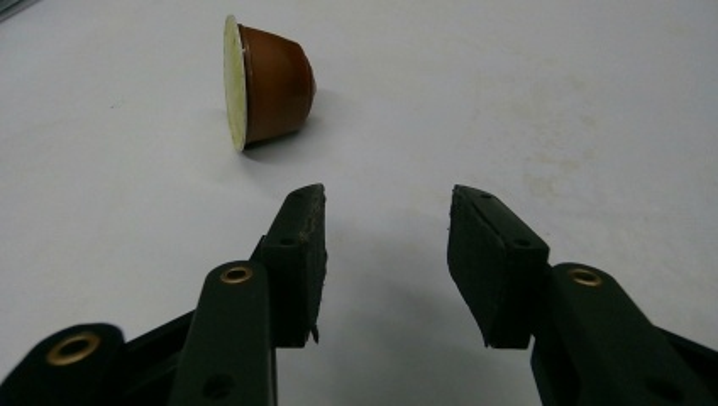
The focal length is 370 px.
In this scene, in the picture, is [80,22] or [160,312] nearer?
[160,312]

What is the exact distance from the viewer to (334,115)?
0.610 feet

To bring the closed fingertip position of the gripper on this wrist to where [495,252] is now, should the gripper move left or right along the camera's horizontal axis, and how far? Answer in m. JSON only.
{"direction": "right", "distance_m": 0.019}

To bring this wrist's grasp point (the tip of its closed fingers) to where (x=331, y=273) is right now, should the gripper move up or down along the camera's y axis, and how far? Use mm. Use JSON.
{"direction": "down", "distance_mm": 20}

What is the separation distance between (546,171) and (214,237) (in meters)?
0.144

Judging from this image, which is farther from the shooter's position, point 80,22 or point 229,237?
point 80,22

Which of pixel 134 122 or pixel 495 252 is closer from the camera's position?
pixel 495 252

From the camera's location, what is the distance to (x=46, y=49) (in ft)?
0.758

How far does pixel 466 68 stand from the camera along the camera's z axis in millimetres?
203

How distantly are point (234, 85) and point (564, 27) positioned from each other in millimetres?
200

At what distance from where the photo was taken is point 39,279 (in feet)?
0.456

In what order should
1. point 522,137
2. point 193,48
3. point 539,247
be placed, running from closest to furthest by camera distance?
point 539,247 → point 522,137 → point 193,48

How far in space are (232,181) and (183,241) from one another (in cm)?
3.3

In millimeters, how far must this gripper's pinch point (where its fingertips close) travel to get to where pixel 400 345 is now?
44

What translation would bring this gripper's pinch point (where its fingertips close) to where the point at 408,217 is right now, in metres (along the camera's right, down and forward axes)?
(0.012, 0.000, 0.039)

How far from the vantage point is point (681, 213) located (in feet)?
0.481

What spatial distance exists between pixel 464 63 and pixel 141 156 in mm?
175

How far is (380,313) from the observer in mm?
131

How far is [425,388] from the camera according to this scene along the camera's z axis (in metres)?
0.118

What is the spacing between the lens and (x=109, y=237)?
149 millimetres

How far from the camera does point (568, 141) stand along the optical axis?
0.169 m

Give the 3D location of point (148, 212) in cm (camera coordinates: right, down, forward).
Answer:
(-9.0, 0.4, 15.6)

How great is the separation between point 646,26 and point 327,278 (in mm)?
247

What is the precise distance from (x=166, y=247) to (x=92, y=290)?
2.9 cm

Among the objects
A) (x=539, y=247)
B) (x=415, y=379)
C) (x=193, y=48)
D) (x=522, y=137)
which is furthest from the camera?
(x=193, y=48)

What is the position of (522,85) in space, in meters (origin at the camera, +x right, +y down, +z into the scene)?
(0.086, -0.062, 0.193)

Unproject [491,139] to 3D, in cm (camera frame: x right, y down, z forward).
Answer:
(6.3, -3.0, 17.2)
